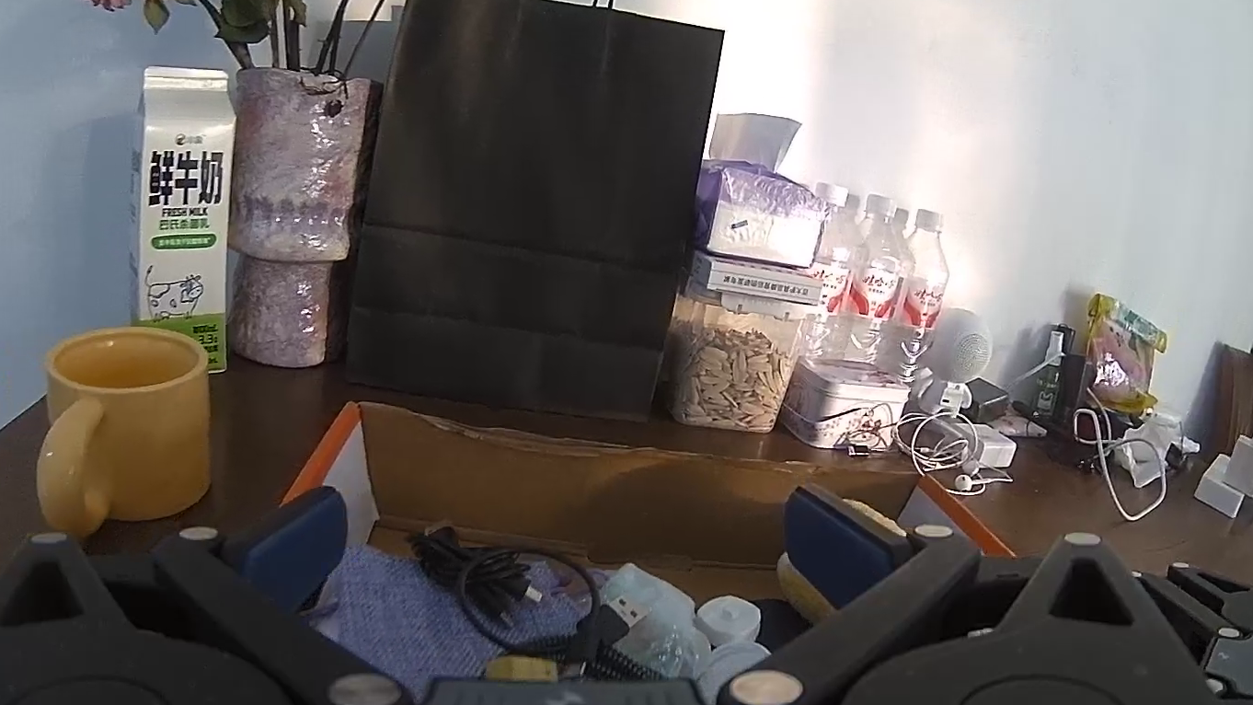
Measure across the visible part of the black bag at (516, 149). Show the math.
Actual span: about 24.7 cm
Opposite edges: (380, 127), (697, 180)
Span in pixels = sqrt((697 - 380)^2 + (180 - 127)^2) = 321 px
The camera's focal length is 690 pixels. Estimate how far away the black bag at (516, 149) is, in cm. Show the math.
Depth = focal length * actual span / span in pixels = 690 * 24.7 / 321 = 53.1 cm
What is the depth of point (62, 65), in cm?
53.5
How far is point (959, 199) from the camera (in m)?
0.668
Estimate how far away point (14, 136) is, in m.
0.546
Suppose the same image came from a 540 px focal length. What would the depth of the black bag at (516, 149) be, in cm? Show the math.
Depth = focal length * actual span / span in pixels = 540 * 24.7 / 321 = 41.6 cm
